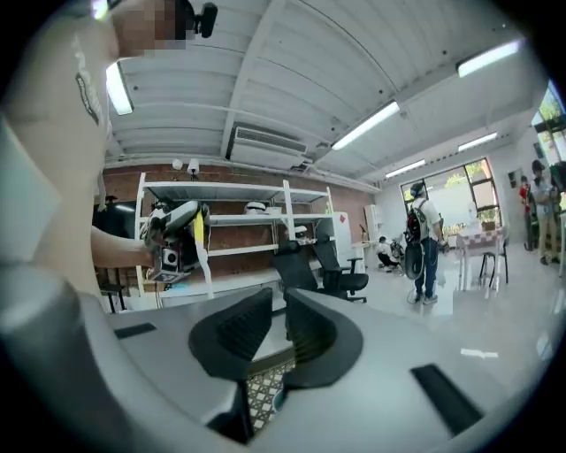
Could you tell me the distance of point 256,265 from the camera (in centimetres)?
229.9

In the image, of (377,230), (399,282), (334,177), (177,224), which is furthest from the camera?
(377,230)

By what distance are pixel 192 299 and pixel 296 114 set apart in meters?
3.30

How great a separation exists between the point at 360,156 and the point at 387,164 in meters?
0.89

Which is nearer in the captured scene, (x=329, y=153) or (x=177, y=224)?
(x=177, y=224)

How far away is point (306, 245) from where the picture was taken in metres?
2.77

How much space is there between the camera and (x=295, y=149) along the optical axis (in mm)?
2195

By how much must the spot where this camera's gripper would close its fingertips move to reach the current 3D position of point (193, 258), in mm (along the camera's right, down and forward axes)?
(-177, 19, 136)

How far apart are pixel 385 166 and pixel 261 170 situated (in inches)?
130.52

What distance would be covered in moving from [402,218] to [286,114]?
5.21 m

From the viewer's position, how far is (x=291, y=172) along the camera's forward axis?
9.340 feet

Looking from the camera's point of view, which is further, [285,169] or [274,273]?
[285,169]

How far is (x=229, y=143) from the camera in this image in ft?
6.92

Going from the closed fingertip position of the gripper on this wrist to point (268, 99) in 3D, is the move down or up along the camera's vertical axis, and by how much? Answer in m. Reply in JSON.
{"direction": "up", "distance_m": 1.744}

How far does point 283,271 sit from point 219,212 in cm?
141.5

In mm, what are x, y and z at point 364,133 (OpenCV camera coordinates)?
(1618, -1778, 2071)

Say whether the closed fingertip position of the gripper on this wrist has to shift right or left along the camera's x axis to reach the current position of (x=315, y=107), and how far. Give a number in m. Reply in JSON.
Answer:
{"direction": "right", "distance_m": 0.501}

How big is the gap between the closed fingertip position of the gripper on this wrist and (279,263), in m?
1.62

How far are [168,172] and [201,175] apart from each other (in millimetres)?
587

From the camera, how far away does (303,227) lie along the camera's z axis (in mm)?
2167

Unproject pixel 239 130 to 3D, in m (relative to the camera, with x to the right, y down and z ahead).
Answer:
(-0.621, -1.354, 1.656)

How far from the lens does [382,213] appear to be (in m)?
4.53

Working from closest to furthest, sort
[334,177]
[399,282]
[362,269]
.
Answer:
[399,282], [362,269], [334,177]

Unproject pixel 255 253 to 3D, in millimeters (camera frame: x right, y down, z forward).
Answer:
(-484, 531, 2336)

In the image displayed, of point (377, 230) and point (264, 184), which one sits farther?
point (377, 230)

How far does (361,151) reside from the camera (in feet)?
8.87

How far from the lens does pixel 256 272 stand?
215.6 cm
